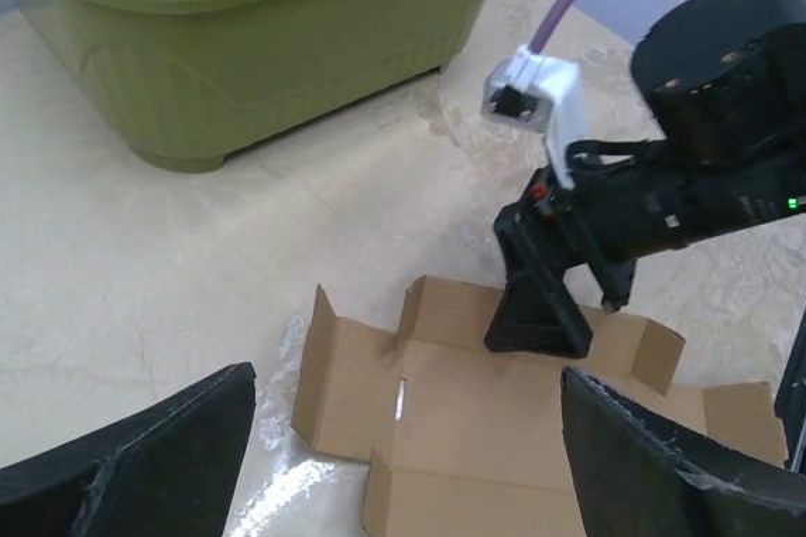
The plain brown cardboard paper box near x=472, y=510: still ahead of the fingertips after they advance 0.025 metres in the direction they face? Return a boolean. True
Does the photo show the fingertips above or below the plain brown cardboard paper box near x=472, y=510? Above.
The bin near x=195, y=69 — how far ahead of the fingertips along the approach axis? 0.235 metres.
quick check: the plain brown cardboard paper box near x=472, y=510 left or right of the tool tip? Right.
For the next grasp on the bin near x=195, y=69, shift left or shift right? Left.
